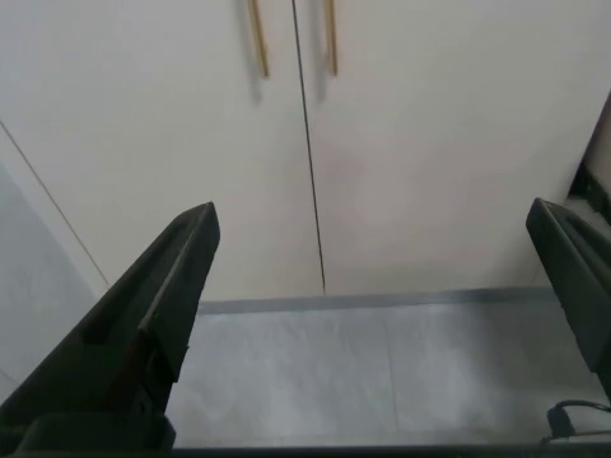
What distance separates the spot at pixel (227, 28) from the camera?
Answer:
49.0 cm
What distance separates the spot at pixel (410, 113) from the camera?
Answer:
55.2 cm
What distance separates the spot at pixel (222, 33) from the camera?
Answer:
49.4 cm
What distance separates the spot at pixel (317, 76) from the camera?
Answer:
52.4 cm
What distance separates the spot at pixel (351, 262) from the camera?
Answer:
74.9 cm
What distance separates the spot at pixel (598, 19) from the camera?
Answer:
45.8 cm
